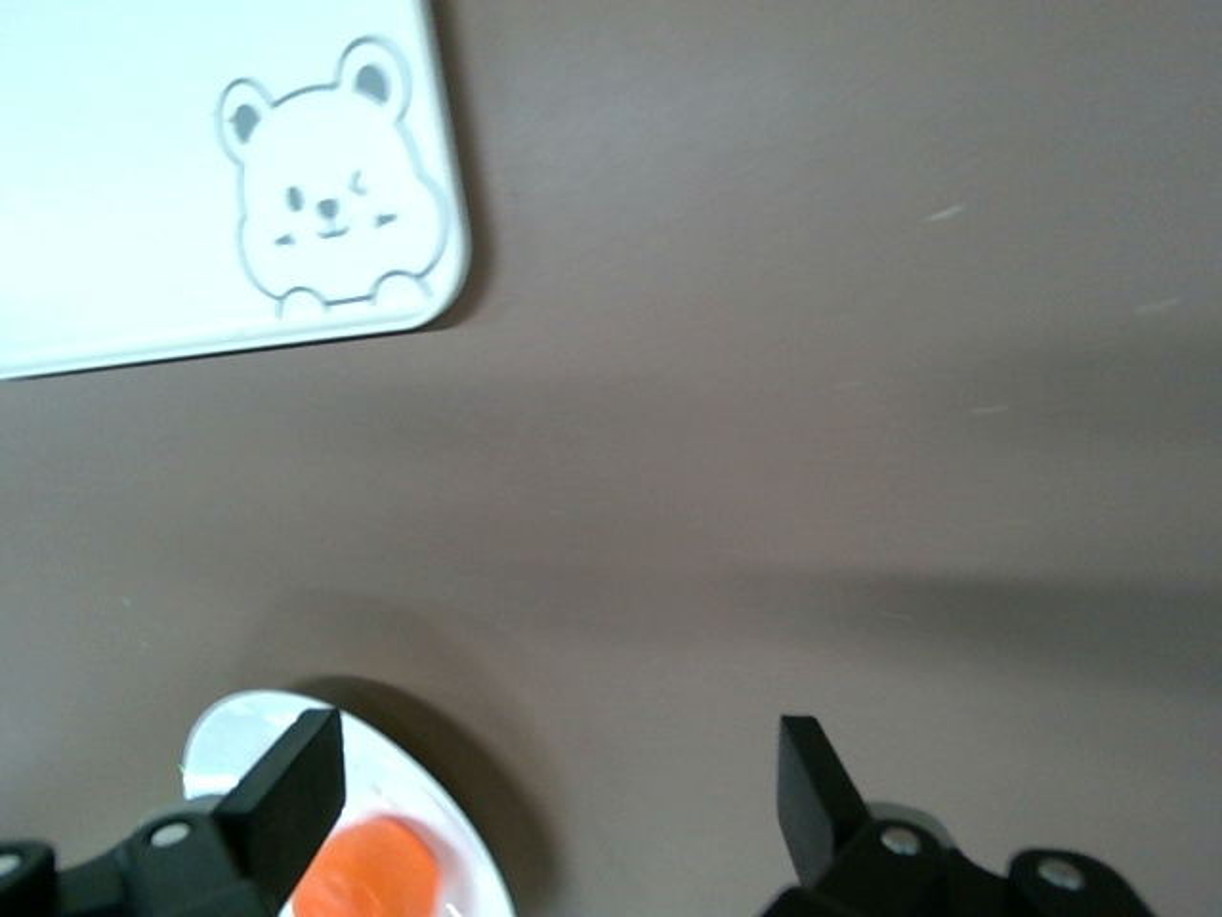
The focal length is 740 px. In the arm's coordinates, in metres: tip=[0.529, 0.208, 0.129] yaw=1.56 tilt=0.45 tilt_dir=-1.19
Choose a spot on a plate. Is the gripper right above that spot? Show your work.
Plate: pixel (455, 841)
Going straight down, the gripper lands at: (729, 522)
Gap right in the picture ≈ -0.137 m
Gap up in the picture ≈ -0.195 m
Picture right, in the arm's axes = (cos(yaw), sin(yaw)) = (cos(1.56), sin(1.56)) = (0.011, 1.000)
Picture up, in the arm's axes = (-sin(yaw), cos(yaw)) = (-1.000, 0.011)
Move = gap right × picture right + gap up × picture up = -0.137 × (0.011, 1.000) + (-0.195) × (-1.000, 0.011) = (0.193, -0.139) m
Target = tip + move = (0.529, 0.208) + (0.193, -0.139) = (0.722, 0.069) m
Length of the move = √(0.193² + (-0.139)²) = 0.238 m
Lined up (within 0.02 m)? 0.238 ≥ 0.02, so no
